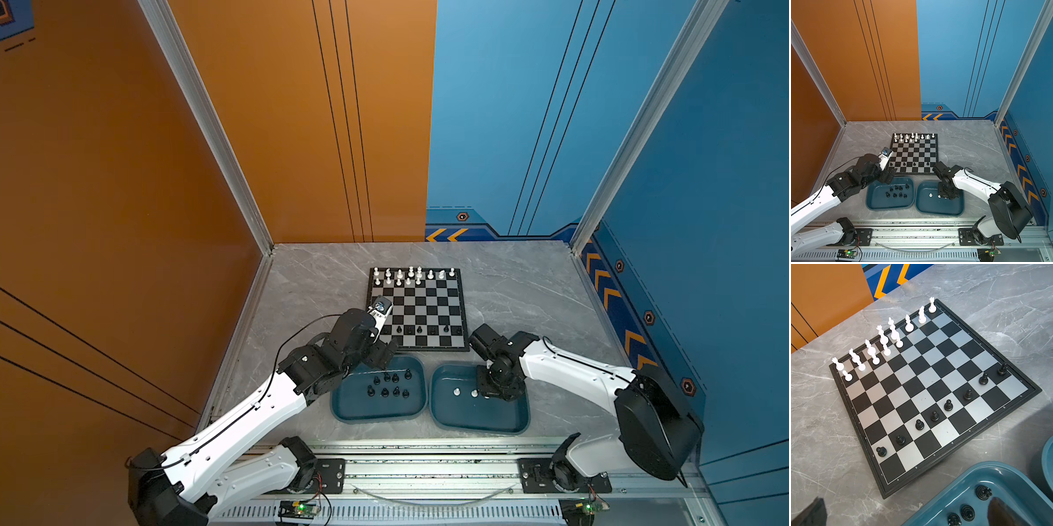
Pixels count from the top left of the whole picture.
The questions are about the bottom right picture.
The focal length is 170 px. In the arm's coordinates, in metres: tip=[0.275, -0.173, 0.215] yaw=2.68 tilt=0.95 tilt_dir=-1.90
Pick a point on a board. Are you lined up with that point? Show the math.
Board: at (933, 388)
Where the gripper would land if lowered straight down: (926, 505)
Gap right in the picture ≈ 0.023 m
Gap up in the picture ≈ 0.190 m
Picture right, in the arm's axes = (cos(yaw), sin(yaw)) = (cos(2.68), sin(2.68)) = (-0.895, 0.445)
Picture up, in the arm's axes = (-sin(yaw), cos(yaw)) = (-0.445, -0.895)
Move = gap right × picture right + gap up × picture up = 0.023 × (-0.895, 0.445) + 0.190 × (-0.445, -0.895) = (-0.105, -0.160) m
Goal = tip + move = (0.275, -0.173) + (-0.105, -0.160) = (0.170, -0.333) m
Length of the move = √((-0.105)² + (-0.160)²) = 0.191 m
Lined up (within 0.02 m)? 0.191 ≥ 0.02, so no
